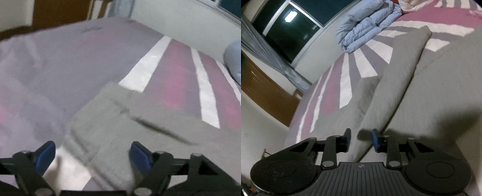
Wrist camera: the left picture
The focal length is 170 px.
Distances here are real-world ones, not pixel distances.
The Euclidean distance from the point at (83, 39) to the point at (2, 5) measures 1702 mm.
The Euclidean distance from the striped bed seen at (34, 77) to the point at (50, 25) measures 1883 mm.
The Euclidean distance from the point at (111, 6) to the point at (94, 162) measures 1632 mm.
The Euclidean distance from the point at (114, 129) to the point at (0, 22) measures 2081 mm.
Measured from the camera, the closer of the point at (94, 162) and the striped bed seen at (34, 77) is the point at (94, 162).
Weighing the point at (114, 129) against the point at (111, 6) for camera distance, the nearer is the point at (114, 129).
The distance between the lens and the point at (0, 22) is 1456 mm.
